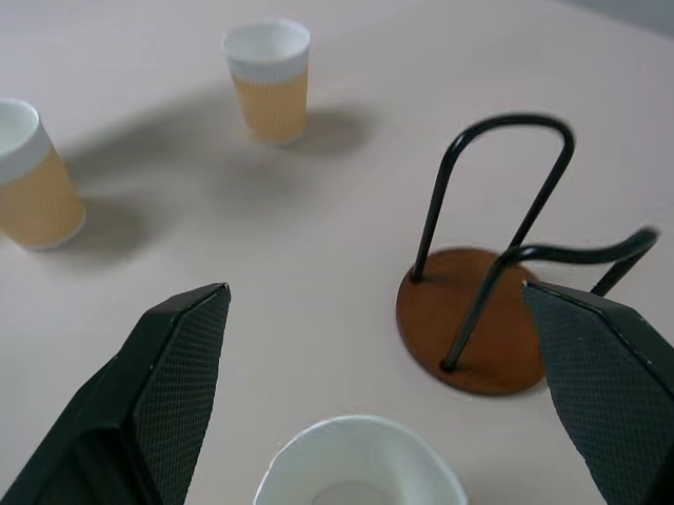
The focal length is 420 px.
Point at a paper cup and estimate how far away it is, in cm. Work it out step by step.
Pixel: (43, 215)
Endpoints: (42, 125), (42, 247)
Apparent span = 247 - 125 = 122 px
Actual span ≈ 8.7 cm
Depth = focal length × actual span / apparent span = 420 × 8.7 / 122 = 30.0 cm
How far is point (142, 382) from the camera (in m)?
0.060
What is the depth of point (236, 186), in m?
0.356
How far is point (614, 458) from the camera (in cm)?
6.9
